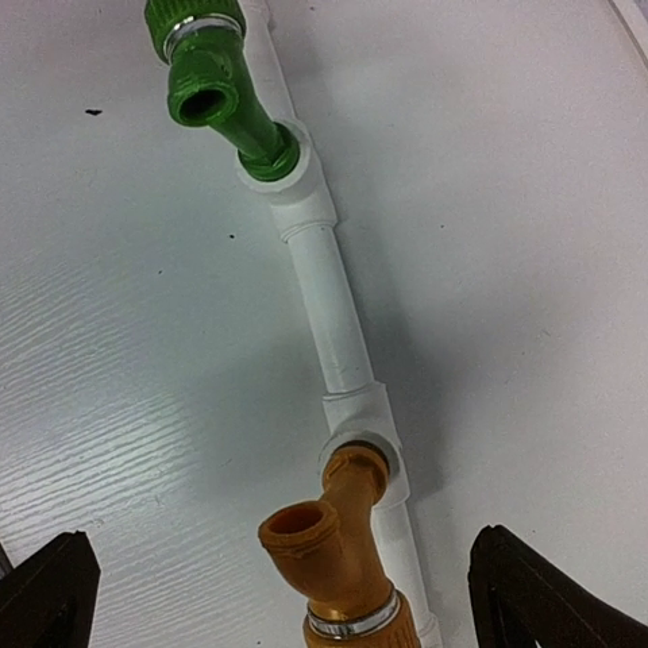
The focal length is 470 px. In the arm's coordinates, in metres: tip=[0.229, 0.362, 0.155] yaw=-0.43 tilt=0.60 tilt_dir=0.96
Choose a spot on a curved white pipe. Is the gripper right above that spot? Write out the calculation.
Curved white pipe: pixel (355, 404)
Where the gripper would land: (286, 543)
Error right in the picture ≈ 0.051 m
Error up in the picture ≈ 0.029 m
Picture right, in the arm's axes = (cos(yaw), sin(yaw)) = (cos(-0.43), sin(-0.43)) = (0.909, -0.417)
Picture up, in the arm's axes = (-sin(yaw), cos(yaw)) = (0.417, 0.909)
Move = error right × picture right + error up × picture up = 0.051 × (0.909, -0.417) + 0.029 × (0.417, 0.909) = (0.058, 0.005) m
Target = tip + move = (0.229, 0.362) + (0.058, 0.005) = (0.287, 0.367) m
Length of the move = √(0.058² + 0.005²) = 0.058 m
Lined up (within 0.02 m)? 0.058 ≥ 0.02, so no
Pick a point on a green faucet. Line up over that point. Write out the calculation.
Green faucet: pixel (197, 34)
Where the gripper would land: (286, 543)
Error right in the picture ≈ -0.028 m
Error up in the picture ≈ 0.159 m
Picture right, in the arm's axes = (cos(yaw), sin(yaw)) = (cos(-0.43), sin(-0.43)) = (0.909, -0.417)
Picture up, in the arm's axes = (-sin(yaw), cos(yaw)) = (0.417, 0.909)
Move = error right × picture right + error up × picture up = -0.028 × (0.909, -0.417) + 0.159 × (0.417, 0.909) = (0.041, 0.156) m
Target = tip + move = (0.229, 0.362) + (0.041, 0.156) = (0.270, 0.518) m
Length of the move = √(0.041² + 0.156²) = 0.161 m
Already lined up (within 0.02 m)? 0.161 ≥ 0.02, so no
